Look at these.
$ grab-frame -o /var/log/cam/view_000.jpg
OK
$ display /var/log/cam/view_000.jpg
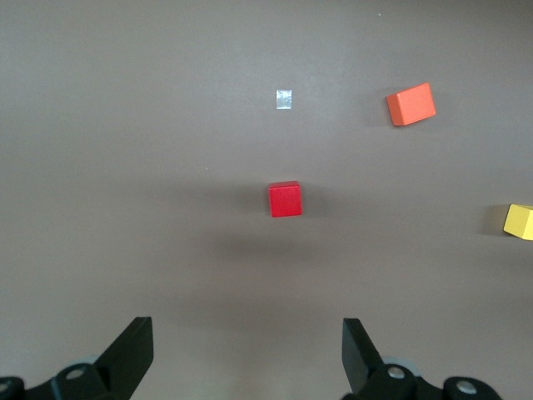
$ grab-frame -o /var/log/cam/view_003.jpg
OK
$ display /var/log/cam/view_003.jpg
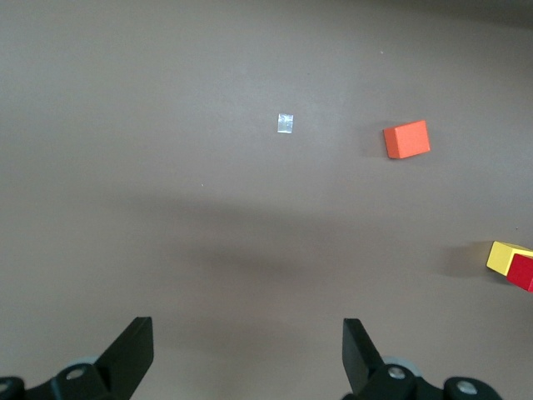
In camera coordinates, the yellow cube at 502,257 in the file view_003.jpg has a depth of 55cm.
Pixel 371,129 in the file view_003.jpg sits 54cm from the camera.
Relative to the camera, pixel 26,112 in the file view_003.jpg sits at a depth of 52cm.
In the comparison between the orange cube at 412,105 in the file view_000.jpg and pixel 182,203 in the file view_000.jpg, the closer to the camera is the orange cube at 412,105 in the file view_000.jpg.
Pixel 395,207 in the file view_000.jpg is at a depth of 56cm.
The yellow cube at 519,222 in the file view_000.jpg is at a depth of 53cm.
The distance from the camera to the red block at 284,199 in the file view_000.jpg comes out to 52cm.
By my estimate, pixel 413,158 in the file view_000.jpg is 54cm from the camera.
